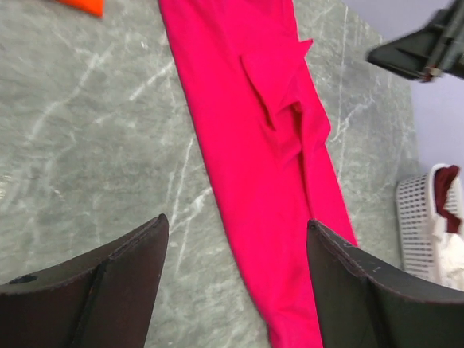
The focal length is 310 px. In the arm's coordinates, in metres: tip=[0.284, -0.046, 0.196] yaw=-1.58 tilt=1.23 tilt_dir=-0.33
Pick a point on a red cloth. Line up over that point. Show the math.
Red cloth: pixel (261, 122)
Going straight down, the gripper lands at: (109, 239)
Error right in the image ≈ 0.177 m
Error up in the image ≈ 0.166 m
Image right, in the arm's axes = (cos(yaw), sin(yaw)) = (cos(-1.58), sin(-1.58)) = (-0.009, -1.000)
Image up, in the arm's axes = (-sin(yaw), cos(yaw)) = (1.000, -0.009)
Move = error right × image right + error up × image up = 0.177 × (-0.009, -1.000) + 0.166 × (1.000, -0.009) = (0.164, -0.178) m
New position = tip + move = (0.284, -0.046) + (0.164, -0.178) = (0.448, -0.224) m
Length of the move = √(0.164² + (-0.178)²) = 0.242 m
Lined up before the move (within 0.02 m)? 0.242 ≥ 0.02, so no
